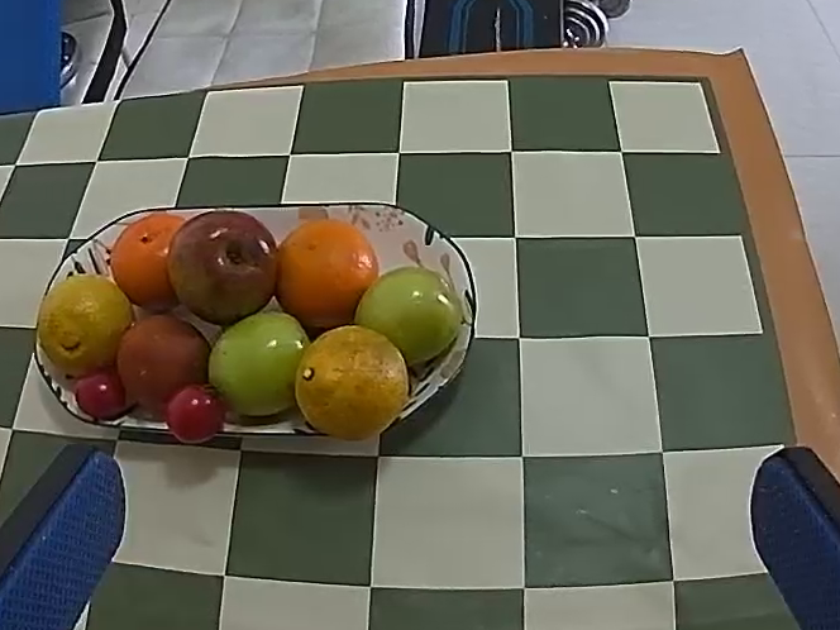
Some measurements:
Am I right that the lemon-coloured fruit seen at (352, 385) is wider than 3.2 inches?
No

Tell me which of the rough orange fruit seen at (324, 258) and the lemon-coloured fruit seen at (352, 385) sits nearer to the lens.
The lemon-coloured fruit

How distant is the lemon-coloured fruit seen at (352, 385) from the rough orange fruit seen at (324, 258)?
About 3.7 inches

